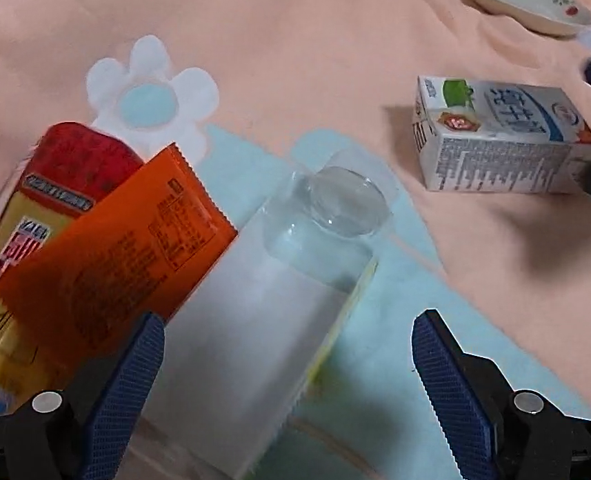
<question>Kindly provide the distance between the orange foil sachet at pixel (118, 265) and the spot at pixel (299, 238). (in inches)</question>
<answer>3.8 in</answer>
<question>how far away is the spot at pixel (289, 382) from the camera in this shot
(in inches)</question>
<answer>6.8 in</answer>
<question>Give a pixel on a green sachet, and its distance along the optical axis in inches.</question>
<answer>not found</answer>
